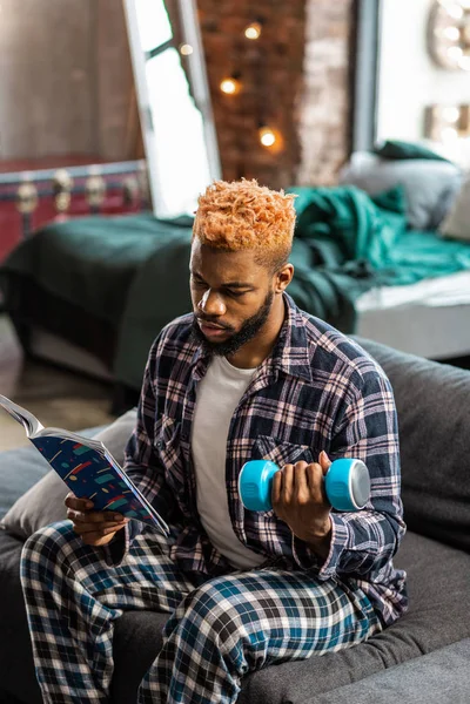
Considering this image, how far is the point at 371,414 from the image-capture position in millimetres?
1757

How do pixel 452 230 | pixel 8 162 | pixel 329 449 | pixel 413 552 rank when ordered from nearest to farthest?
pixel 329 449 < pixel 413 552 < pixel 452 230 < pixel 8 162

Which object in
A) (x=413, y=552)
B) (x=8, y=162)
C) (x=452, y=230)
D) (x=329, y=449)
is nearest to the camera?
(x=329, y=449)

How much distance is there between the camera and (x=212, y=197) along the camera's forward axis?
5.75ft

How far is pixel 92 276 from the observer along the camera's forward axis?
4.68 meters

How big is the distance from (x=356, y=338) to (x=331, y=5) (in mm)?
4862

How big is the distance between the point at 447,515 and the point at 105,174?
202 inches

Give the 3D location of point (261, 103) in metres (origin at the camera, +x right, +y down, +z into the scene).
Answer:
(0.18, -1.69, 7.23)

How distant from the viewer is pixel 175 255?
4266 millimetres

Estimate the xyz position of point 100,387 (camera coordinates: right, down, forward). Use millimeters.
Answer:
(-620, 165, 4895)

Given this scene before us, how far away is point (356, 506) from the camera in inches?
57.7

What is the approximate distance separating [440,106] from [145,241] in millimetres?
3115

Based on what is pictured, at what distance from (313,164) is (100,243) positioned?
8.68 feet

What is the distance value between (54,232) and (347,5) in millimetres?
2925

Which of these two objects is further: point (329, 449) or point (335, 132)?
point (335, 132)

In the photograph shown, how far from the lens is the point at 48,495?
2.31m

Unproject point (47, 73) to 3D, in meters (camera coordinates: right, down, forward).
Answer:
(-1.17, -1.75, 6.66)

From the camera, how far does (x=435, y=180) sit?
5.77 metres

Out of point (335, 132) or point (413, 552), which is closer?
point (413, 552)

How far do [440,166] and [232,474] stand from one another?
174 inches

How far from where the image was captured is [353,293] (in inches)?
163

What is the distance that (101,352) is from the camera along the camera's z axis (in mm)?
4742
